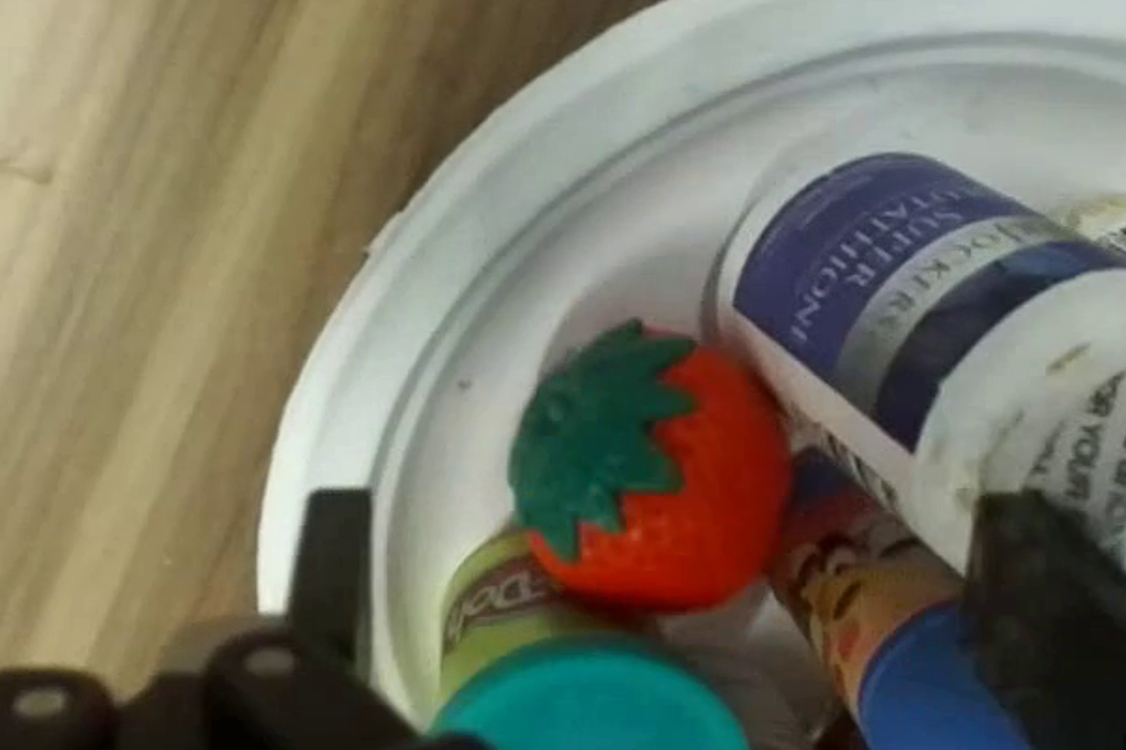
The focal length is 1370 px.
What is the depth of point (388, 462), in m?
0.226
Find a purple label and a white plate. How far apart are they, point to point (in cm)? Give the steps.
Purple label: at (904, 255), depth ≈ 18.4 cm
White plate: at (1078, 55), depth ≈ 20.7 cm
Offset in the image plane ≈ 4.7 cm
Depth offset = 20.7 - 18.4 = 2.3 cm
Straight-line distance = √(offset in the image plane² + depth offset²) = √(4.7² + 2.3²) = 5.2 cm
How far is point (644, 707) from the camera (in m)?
0.198
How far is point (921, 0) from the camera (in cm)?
19.6
